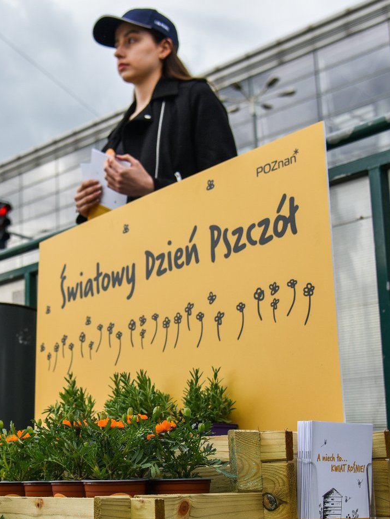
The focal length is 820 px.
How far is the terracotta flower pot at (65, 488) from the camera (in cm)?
216.2
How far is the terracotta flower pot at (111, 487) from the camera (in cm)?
203.7
